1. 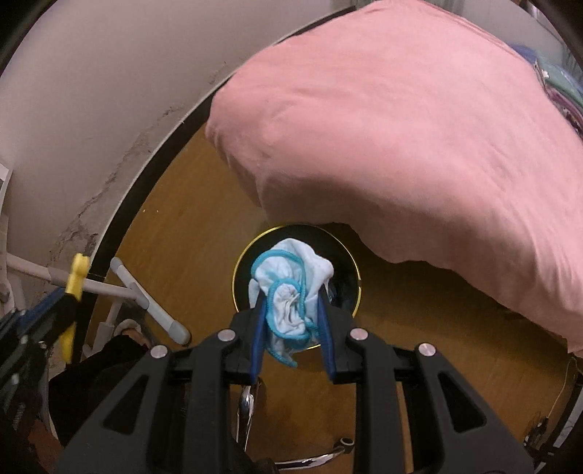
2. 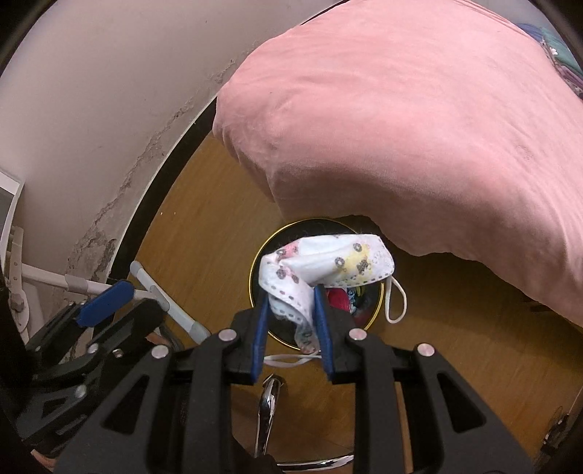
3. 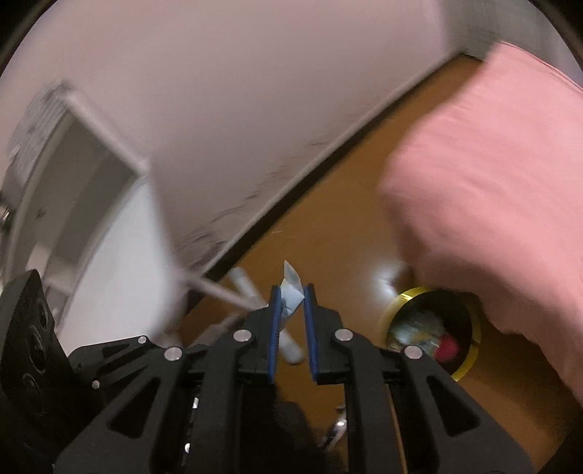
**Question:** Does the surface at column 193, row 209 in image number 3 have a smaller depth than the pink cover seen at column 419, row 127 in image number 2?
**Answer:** no

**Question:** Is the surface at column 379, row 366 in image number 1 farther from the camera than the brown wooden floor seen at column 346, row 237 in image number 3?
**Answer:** no

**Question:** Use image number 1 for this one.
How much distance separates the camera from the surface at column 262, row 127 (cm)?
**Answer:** 31.7

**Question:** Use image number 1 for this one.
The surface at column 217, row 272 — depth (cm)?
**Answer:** 69.5

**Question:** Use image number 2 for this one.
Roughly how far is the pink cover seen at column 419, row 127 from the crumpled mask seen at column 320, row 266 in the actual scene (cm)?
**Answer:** 23.0

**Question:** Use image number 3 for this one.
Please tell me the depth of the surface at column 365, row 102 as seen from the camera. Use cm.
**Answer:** 99.1

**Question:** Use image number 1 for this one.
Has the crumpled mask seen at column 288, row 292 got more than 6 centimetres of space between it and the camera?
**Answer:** yes

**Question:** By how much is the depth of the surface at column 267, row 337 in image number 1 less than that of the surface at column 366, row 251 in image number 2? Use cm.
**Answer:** 2.5

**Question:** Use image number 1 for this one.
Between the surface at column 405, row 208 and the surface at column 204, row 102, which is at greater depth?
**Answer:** surface at column 204, row 102

